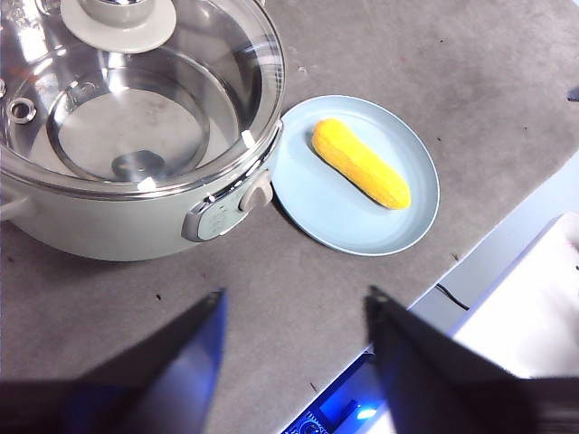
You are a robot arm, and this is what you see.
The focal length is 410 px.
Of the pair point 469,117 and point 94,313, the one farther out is point 469,117.
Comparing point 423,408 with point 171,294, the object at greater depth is point 171,294.
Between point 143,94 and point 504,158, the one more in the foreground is point 143,94.
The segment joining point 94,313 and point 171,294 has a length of 6 cm.
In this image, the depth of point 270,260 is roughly 41 cm.
